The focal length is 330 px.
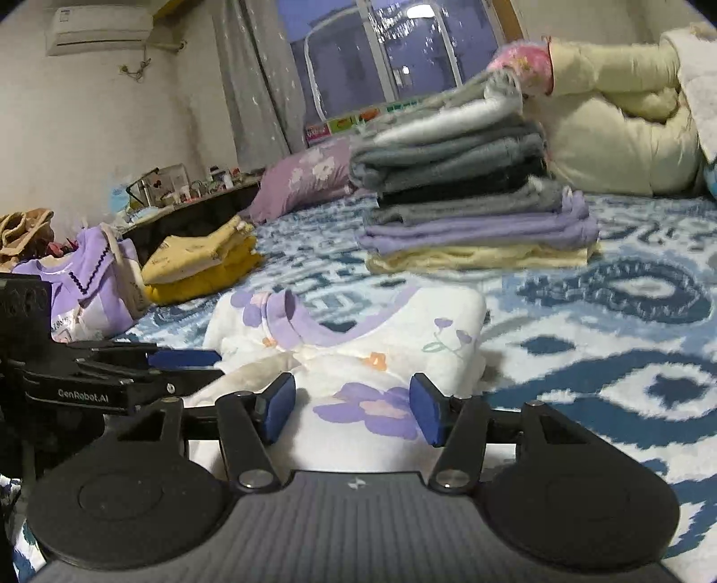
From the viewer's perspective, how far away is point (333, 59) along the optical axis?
1.460 metres

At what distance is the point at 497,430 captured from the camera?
0.259 ft

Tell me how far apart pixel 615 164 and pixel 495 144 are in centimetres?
43.7

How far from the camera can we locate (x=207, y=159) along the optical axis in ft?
6.679

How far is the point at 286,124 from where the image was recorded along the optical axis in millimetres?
1676

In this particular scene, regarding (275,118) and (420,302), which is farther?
(275,118)

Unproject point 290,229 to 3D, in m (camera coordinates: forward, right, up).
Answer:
(0.928, -0.182, 0.213)

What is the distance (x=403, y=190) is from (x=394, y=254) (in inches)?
3.23

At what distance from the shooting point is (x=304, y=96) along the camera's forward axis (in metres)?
1.586

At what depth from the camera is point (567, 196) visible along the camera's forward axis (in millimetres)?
300

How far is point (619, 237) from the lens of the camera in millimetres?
334

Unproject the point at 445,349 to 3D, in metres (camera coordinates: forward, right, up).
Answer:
(0.146, 0.041, -0.020)

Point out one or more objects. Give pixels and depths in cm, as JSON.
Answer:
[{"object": "purple garment", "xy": [90, 287], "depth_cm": 42.8}]

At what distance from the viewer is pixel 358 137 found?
0.404 metres

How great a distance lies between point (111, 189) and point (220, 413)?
2.036 metres

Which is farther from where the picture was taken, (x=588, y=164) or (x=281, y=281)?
(x=588, y=164)

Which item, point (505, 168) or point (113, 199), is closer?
point (505, 168)
